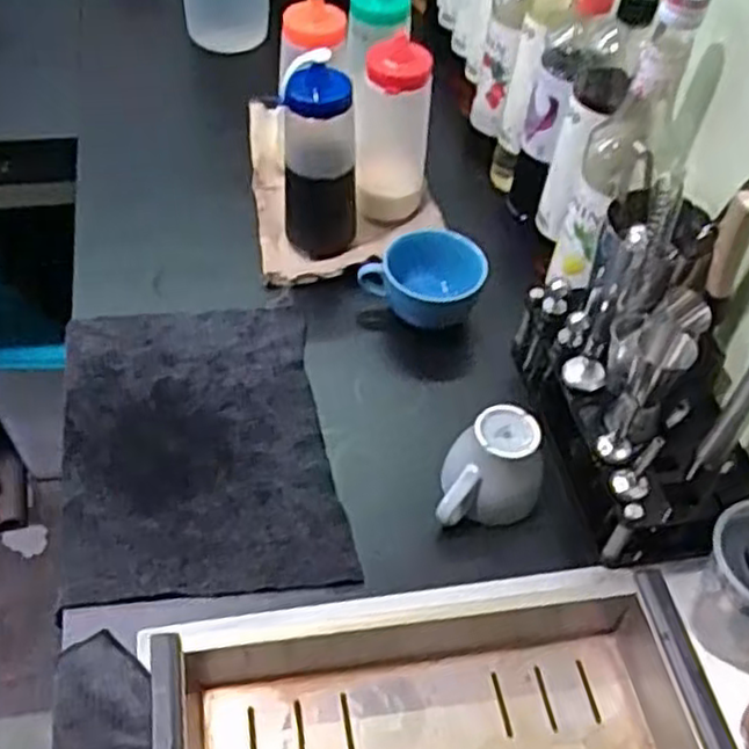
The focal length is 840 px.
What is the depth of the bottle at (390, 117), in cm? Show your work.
Opposite edges: (397, 32), (386, 226)
Physical size ≈ 19.0 cm
Apparent size = √((397 − 386)² + (226 − 32)²) = 194 px
Depth = focal length × physical size / apparent size = 840 × 19.0 / 194 = 82.3 cm
